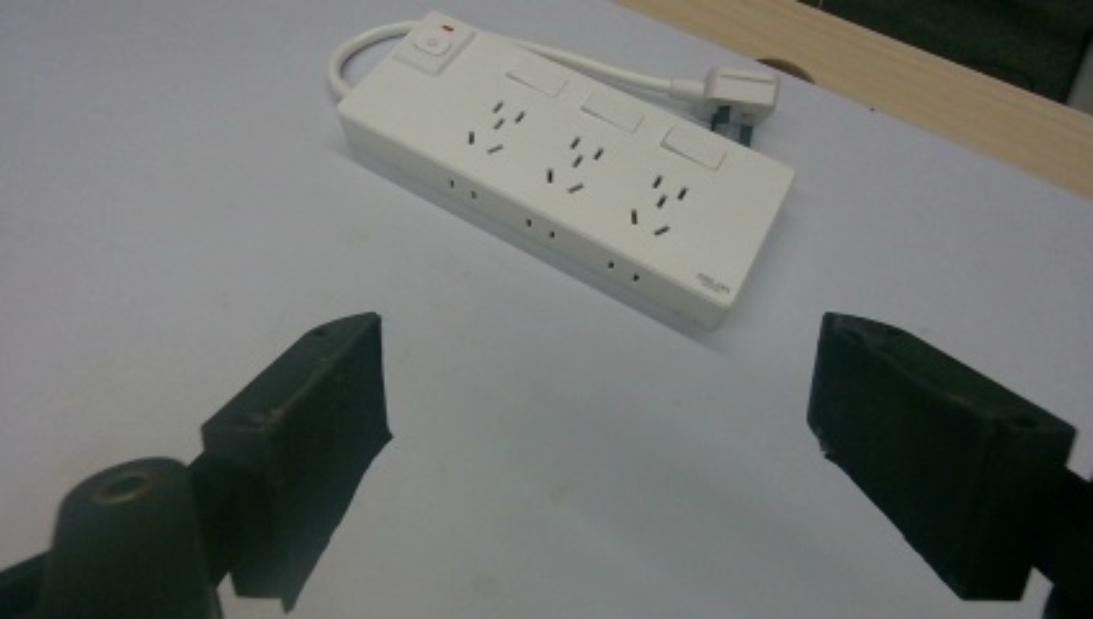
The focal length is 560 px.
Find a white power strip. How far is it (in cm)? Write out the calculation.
Pixel: (625, 186)
Opposite edges: (376, 65), (755, 252)
Apparent span = √((755 - 376)² + (252 - 65)²) = 423 px
True span ≈ 21.0 cm
Distance = focal length × true span / apparent span = 560 × 21.0 / 423 = 27.8 cm
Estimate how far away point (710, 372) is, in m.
0.249
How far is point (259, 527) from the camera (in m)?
0.067
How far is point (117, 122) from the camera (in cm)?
30.1
